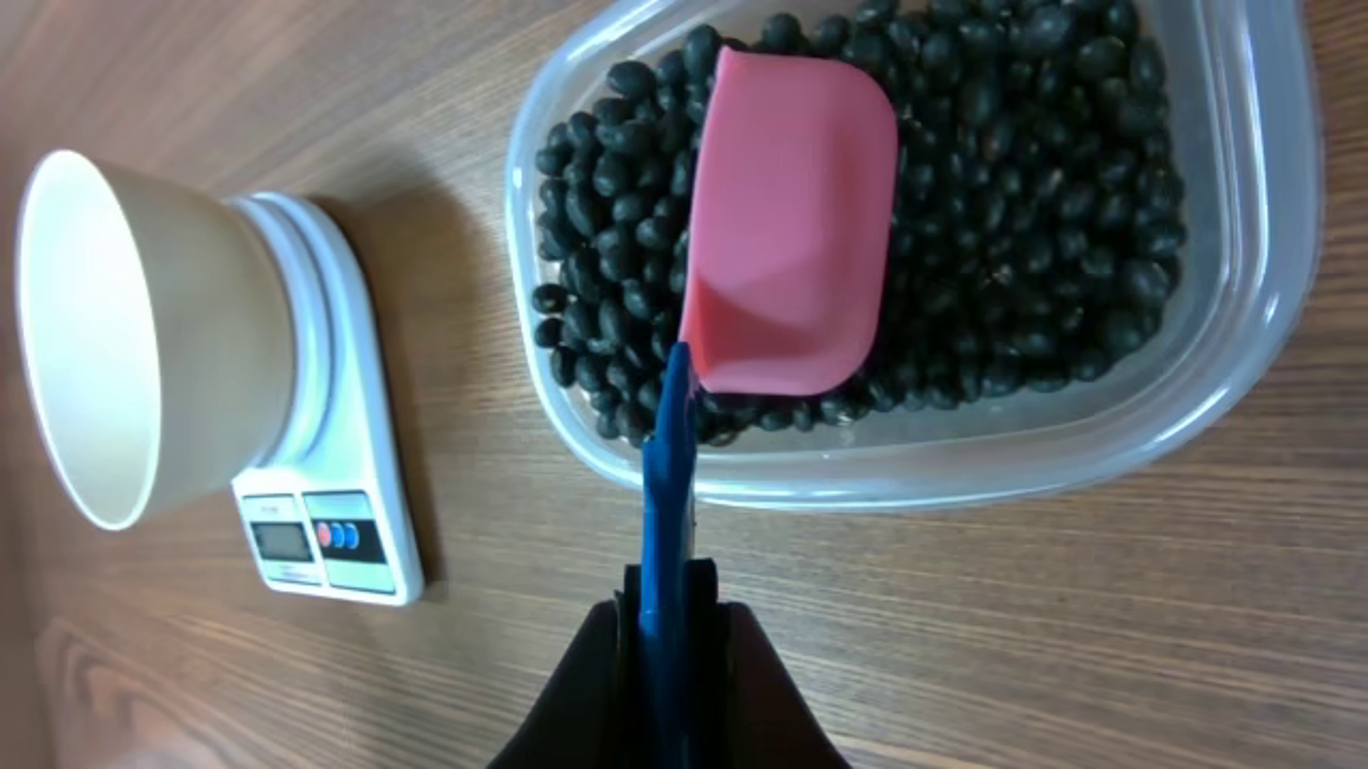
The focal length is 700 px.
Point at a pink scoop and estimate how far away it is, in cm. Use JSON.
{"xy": [796, 182], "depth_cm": 13.2}
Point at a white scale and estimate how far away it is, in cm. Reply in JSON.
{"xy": [321, 492], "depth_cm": 35.7}
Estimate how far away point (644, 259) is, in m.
0.163
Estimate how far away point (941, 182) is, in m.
0.160
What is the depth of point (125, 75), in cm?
49.2
